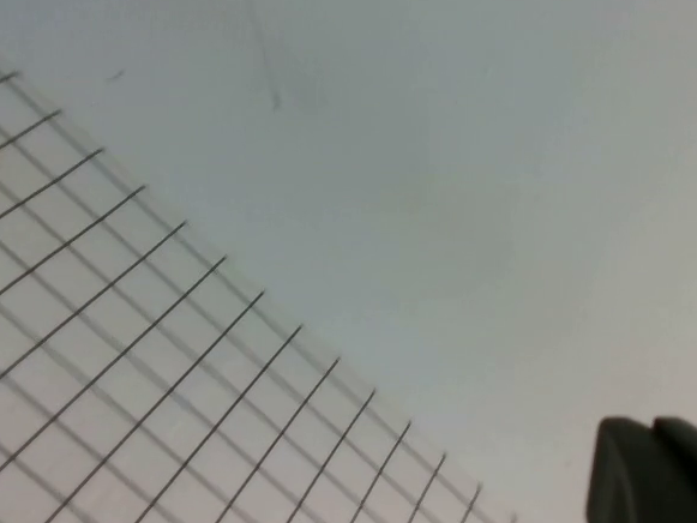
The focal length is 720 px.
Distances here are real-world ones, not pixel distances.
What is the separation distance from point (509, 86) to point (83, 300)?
0.376 metres

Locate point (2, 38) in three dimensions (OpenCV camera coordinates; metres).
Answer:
(-0.307, -0.198, 0.653)

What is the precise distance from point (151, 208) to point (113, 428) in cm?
20.8

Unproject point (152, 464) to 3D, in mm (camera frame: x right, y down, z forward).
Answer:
(-154, 161, 574)

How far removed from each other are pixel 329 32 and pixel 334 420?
0.354m

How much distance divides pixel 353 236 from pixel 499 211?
0.455ft

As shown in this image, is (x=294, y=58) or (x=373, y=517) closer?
(x=294, y=58)

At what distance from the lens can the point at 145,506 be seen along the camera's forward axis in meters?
0.558

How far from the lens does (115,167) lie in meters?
0.667

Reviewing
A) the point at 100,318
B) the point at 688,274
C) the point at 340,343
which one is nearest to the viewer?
the point at 688,274

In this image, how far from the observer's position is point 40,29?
642 millimetres

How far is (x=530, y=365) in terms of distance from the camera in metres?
0.616

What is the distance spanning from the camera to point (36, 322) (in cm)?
57.2

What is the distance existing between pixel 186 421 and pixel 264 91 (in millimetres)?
277

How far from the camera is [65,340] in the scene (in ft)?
1.896

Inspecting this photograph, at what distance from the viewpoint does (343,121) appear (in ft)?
1.806

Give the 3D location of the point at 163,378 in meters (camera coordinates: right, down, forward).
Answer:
(-0.155, 0.098, 0.609)

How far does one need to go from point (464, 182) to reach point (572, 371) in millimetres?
190

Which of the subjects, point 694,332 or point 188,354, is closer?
point 694,332

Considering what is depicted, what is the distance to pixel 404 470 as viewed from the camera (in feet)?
2.301

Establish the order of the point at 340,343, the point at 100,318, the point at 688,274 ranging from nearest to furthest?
the point at 688,274
the point at 100,318
the point at 340,343

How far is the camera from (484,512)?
731 mm
